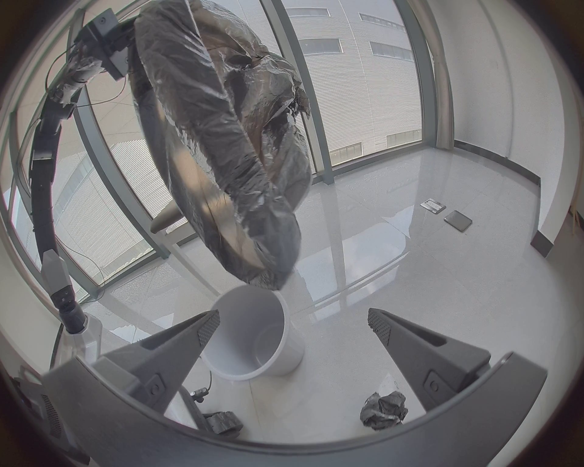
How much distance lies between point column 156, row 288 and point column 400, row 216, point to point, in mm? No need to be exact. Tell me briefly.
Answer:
approx 1593 mm
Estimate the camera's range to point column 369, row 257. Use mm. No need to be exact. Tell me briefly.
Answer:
610 mm, roughly.
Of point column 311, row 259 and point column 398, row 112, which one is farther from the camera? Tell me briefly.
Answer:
My answer is point column 398, row 112.
